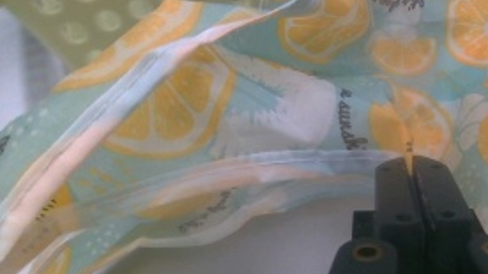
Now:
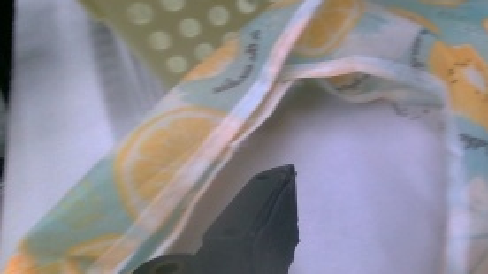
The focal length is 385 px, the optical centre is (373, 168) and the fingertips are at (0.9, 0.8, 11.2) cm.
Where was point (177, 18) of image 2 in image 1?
[92, 9]
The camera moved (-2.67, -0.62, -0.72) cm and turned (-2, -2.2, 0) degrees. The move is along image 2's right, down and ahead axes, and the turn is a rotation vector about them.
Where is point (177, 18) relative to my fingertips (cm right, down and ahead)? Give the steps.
In image 1: (92, 9)
Lens distortion: small
Without the rotation = (92, 9) rotated by (2, 2.2, 0) degrees = (110, -2)
Parallax in x = 110 - 177 = -67 px
Pixels from centre = 110 - 373 = -263 px
Depth = (focal length × move right - pixels from centre × move ahead) / parallax = (385 × (-2.67) - (-263) × (-0.72)) / (-67) = (-1027.95 - 189.36) / (-67) = -1217.31 / (-67) = 18.2 cm
Right of the camera = (x - centre x) × depth / focal length = (177 - 373) × 18.2 / 385 = -9.3 cm
Down from the camera = (y - centre y) × depth / focal length = (18 - 168) × 18.2 / 385 = -7.1 cm
From the fingertips = (right, down, depth) - fingertips = (-9.3, -7.1, 18.2) - (0.9, 0.8, 11.2) = (-10.2, -7.9, 7.0) cm
Between the fingers? no
